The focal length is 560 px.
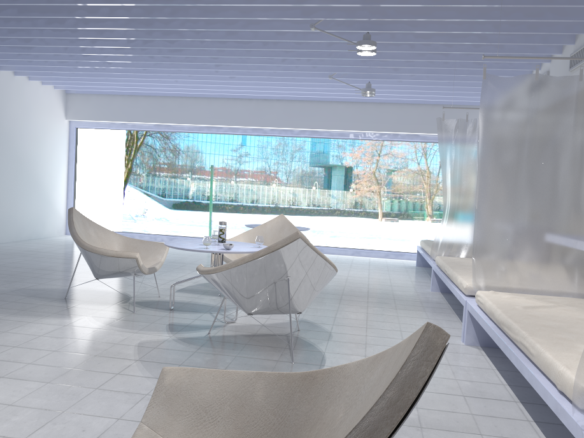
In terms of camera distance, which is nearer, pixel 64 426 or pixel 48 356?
pixel 64 426

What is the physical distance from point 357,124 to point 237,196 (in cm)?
318

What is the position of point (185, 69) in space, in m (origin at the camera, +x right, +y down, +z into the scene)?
(-1.41, -1.98, 7.49)

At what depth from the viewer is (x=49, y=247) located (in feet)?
25.9

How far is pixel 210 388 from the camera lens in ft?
5.04

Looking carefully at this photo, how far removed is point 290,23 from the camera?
204 inches

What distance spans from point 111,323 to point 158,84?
5549 mm

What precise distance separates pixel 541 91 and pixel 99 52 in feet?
16.0

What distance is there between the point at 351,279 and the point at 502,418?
4.05 meters

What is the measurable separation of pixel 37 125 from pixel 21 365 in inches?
271

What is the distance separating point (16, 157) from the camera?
8385 mm

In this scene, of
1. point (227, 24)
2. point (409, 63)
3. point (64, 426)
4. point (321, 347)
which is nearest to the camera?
point (64, 426)

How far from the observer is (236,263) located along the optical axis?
328 cm

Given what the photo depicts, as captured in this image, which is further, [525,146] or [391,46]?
[391,46]

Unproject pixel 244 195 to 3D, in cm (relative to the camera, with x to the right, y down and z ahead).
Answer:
(-93, -47, 1108)

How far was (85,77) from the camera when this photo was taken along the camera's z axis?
8055 mm

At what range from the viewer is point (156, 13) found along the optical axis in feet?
16.4

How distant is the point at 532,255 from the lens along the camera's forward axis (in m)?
3.86

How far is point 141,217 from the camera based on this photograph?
11.4 meters

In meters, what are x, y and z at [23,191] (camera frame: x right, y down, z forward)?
(-4.13, -0.42, 8.59)

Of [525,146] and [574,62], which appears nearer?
[525,146]

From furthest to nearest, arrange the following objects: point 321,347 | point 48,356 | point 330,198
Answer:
point 330,198 → point 321,347 → point 48,356

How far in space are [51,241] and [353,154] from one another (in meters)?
5.55
